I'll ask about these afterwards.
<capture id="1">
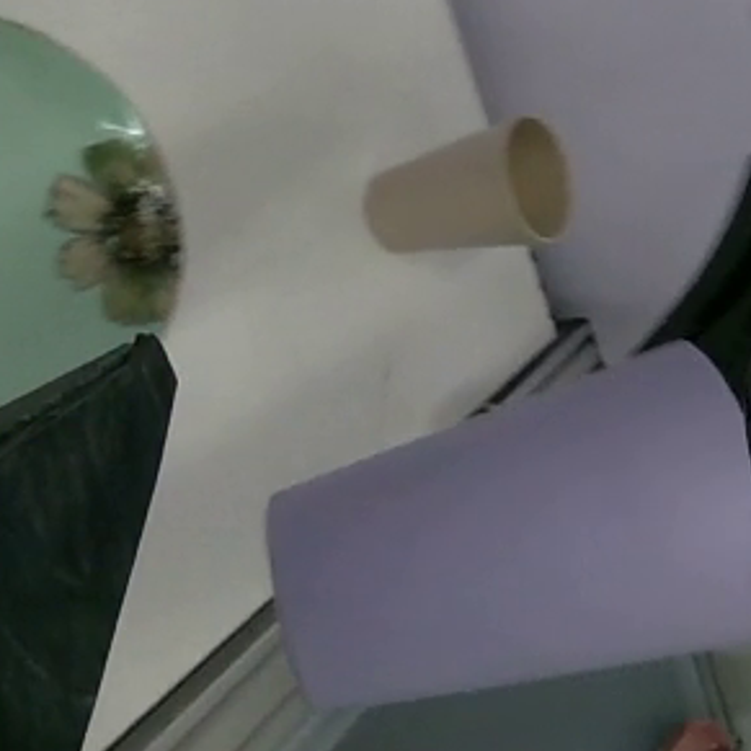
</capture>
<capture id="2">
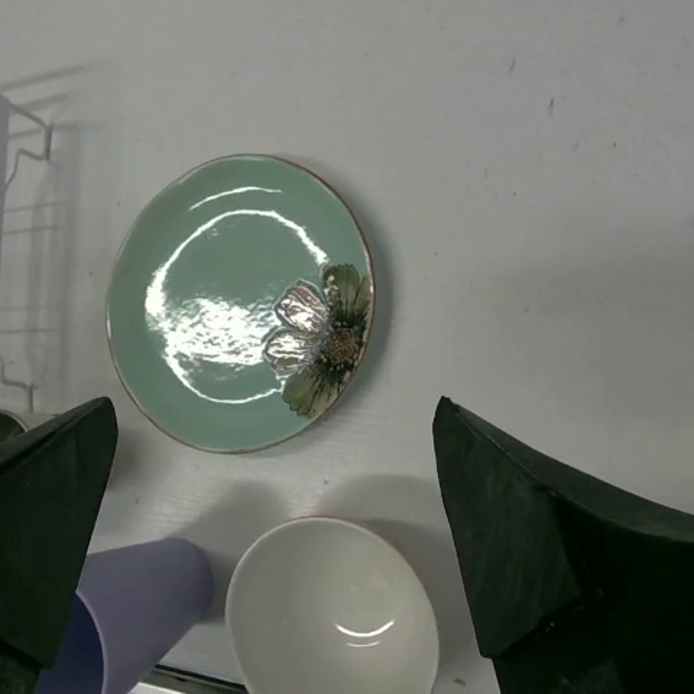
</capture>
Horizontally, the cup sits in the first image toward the right.
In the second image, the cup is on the left.
